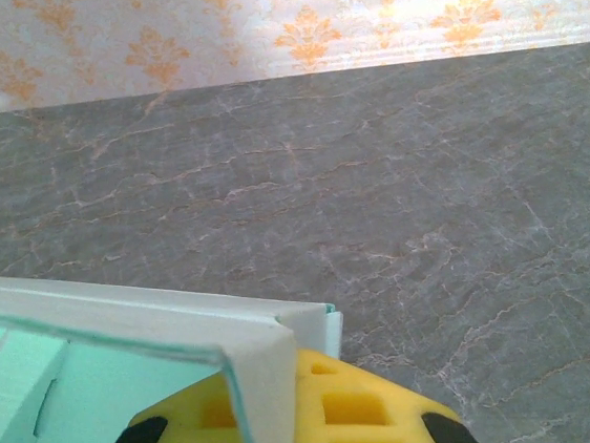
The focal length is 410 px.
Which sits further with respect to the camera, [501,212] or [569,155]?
[569,155]

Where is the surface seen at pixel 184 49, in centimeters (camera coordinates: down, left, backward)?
(-15.9, 10.3, -37.5)

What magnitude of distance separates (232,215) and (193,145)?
0.300ft

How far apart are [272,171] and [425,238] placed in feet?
0.41

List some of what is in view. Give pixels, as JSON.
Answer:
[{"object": "box", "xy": [108, 371]}]

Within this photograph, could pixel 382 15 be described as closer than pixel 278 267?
No

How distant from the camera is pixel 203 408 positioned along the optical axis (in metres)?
0.07

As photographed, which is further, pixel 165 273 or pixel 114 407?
pixel 165 273

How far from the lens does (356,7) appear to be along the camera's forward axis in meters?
0.35

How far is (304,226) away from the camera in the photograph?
0.28m

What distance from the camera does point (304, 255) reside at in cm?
26.2

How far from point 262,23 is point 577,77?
0.28 m

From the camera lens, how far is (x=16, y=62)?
375mm

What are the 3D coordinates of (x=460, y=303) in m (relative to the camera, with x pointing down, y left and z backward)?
(0.046, -0.093, -0.231)

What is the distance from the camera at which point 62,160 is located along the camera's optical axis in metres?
0.35

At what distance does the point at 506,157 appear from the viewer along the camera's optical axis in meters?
0.30

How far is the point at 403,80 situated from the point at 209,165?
195mm

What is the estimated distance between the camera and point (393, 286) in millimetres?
242
